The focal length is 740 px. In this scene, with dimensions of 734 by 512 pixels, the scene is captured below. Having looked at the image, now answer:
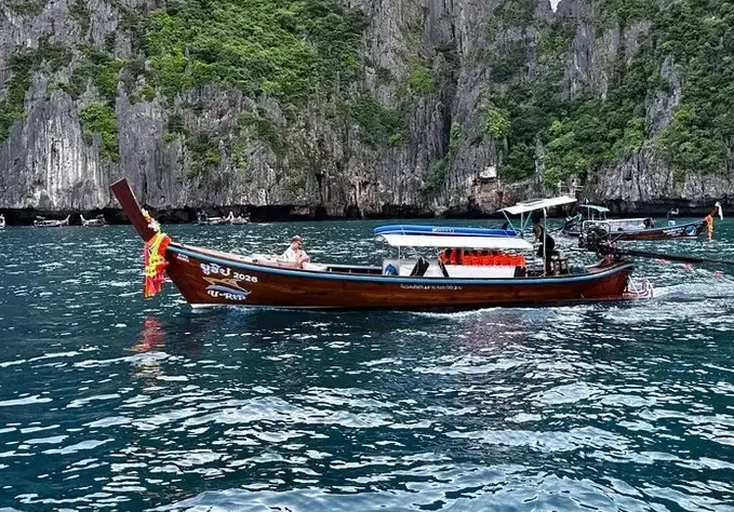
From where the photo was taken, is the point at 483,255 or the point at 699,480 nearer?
the point at 699,480

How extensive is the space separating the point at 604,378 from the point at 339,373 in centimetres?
557

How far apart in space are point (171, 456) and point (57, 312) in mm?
15457

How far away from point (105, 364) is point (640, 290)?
18014 mm

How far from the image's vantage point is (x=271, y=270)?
23.2 m

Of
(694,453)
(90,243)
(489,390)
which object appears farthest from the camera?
(90,243)

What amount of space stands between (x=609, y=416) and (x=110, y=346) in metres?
12.7

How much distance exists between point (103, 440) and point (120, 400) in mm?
2385

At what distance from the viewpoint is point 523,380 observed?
14.9 meters

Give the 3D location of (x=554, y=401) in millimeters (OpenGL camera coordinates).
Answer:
(3436, -2648, -13349)

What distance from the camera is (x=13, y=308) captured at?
2617cm

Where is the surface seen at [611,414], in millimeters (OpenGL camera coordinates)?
(4190, -2707, -12387)

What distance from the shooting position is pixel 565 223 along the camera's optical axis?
184 feet

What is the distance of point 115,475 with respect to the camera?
34.8ft

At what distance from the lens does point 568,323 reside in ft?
70.4

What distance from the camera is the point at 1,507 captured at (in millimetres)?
9780

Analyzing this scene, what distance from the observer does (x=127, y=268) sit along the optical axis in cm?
3857

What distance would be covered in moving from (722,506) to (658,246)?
132 feet

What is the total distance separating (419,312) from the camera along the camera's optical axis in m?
23.9

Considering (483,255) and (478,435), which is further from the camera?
(483,255)

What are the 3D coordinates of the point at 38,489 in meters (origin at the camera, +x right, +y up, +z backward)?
(-4.10, -2.94, -10.30)

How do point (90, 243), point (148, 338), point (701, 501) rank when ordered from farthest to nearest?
point (90, 243) > point (148, 338) > point (701, 501)

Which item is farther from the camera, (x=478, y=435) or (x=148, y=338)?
(x=148, y=338)
